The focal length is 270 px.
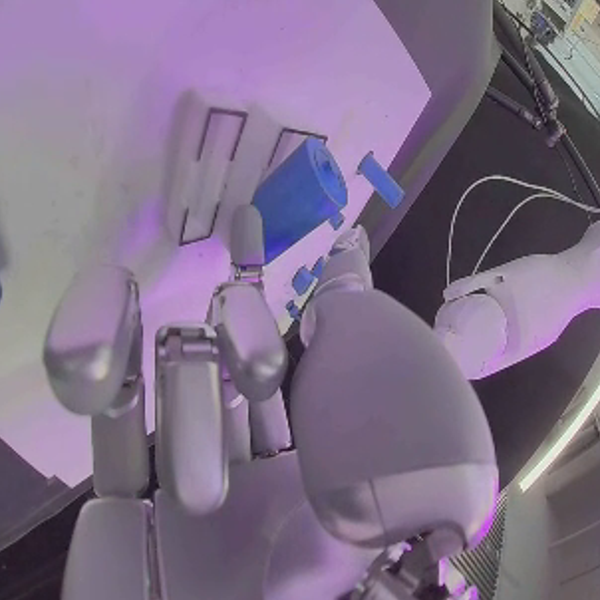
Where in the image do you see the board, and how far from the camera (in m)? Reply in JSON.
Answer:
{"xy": [126, 42], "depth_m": 0.054}

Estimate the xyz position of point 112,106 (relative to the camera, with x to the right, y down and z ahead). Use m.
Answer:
(-0.060, -0.050, 0.064)

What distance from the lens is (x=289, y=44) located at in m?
0.097

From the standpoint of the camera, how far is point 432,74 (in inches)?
8.75

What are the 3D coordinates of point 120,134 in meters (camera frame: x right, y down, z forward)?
(-0.061, -0.045, 0.072)

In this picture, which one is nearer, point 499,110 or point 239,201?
point 239,201

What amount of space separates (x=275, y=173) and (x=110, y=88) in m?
0.078

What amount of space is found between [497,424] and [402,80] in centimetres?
106.7

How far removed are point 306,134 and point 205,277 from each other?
0.324ft

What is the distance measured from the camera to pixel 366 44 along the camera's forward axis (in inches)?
5.13

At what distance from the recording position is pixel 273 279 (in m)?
0.259

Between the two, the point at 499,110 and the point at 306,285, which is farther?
the point at 499,110

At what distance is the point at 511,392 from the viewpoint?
799 mm

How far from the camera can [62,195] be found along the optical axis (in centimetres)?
6.7

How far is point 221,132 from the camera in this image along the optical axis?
92 mm

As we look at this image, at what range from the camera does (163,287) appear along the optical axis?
14.5 cm

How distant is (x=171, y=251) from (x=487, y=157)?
81.0 centimetres

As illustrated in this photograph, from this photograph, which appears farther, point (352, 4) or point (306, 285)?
point (306, 285)
